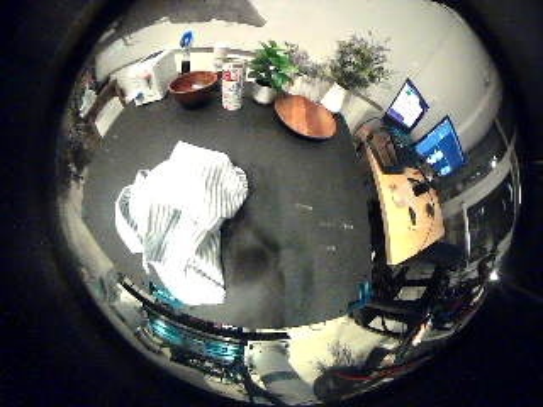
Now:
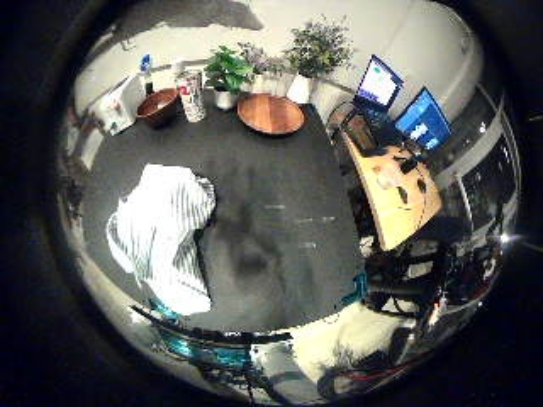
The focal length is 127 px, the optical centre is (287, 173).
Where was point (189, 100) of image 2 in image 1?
[230, 87]
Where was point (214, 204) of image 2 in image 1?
[246, 195]
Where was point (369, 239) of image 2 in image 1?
[370, 255]
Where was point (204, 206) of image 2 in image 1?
[237, 195]
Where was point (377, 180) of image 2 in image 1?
[392, 197]
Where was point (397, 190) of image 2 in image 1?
[408, 210]
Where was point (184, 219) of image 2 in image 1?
[216, 205]
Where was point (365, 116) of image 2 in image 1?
[391, 134]
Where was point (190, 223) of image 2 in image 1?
[222, 210]
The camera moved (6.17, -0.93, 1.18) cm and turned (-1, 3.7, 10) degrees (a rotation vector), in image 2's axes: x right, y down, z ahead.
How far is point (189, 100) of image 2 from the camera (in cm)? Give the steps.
Same point in image 1: (230, 87)
Lens distortion: too large to triangulate
Depth by eye ≈ 29.6 cm
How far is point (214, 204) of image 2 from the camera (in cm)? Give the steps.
Same point in image 1: (246, 195)
Lens distortion: too large to triangulate
Depth by eye ≈ 26.5 cm
